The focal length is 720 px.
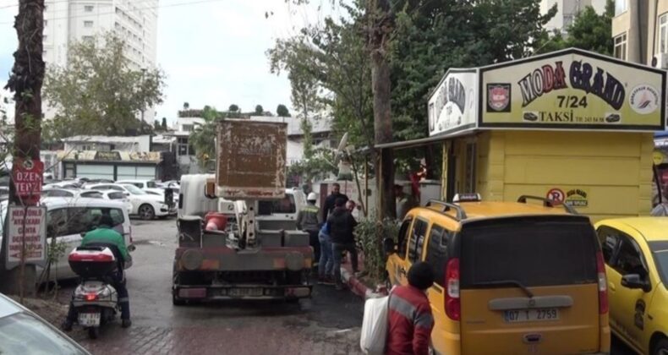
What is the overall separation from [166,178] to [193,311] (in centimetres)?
5024

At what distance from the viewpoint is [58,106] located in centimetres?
5803

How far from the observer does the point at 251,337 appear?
30.7 ft

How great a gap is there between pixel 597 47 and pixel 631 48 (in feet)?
57.3

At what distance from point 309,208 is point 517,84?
5.67 m

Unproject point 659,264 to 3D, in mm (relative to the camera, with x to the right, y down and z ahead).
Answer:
(3228, 867, 7137)

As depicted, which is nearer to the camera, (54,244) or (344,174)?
(54,244)

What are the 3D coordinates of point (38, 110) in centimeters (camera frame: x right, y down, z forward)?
(-423, -96, 1032)

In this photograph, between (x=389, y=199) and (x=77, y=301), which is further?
(x=389, y=199)

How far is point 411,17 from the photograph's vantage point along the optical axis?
16609 millimetres

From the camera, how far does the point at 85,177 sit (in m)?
50.8

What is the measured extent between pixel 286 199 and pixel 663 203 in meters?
8.06

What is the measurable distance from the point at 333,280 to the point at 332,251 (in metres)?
0.82

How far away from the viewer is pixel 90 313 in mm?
9000

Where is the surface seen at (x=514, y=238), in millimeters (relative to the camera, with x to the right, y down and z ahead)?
(1534, 521, 6125)

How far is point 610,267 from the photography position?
321 inches

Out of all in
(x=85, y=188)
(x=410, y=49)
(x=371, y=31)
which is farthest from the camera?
(x=85, y=188)

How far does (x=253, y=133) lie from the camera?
10969 mm

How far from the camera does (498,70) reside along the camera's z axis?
10.9 m

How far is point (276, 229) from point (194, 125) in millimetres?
61272

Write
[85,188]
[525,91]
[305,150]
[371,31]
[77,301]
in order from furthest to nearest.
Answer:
1. [305,150]
2. [85,188]
3. [371,31]
4. [525,91]
5. [77,301]

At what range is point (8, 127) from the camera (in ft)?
33.1

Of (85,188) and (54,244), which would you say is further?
(85,188)
